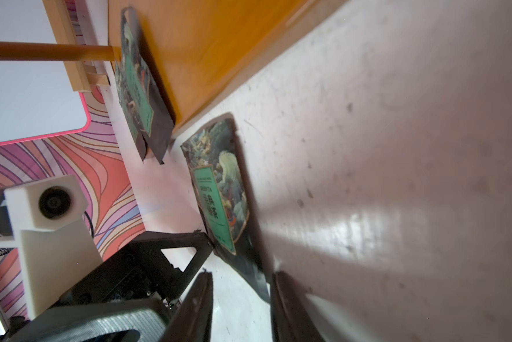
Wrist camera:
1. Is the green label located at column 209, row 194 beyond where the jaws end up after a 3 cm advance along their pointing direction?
Yes
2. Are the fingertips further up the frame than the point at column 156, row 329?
Yes
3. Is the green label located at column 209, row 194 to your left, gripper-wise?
Yes
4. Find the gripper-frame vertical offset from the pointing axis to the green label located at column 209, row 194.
2.0 cm up
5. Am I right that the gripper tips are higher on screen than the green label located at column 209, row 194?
No
